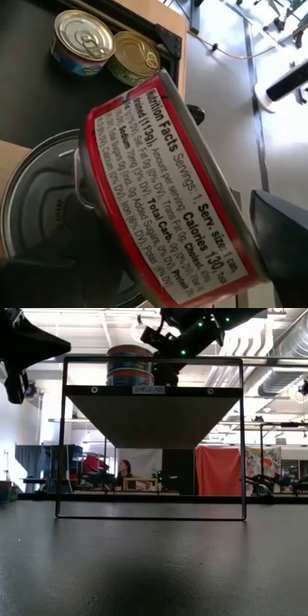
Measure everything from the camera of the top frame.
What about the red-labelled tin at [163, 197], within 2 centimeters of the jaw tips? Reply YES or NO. NO
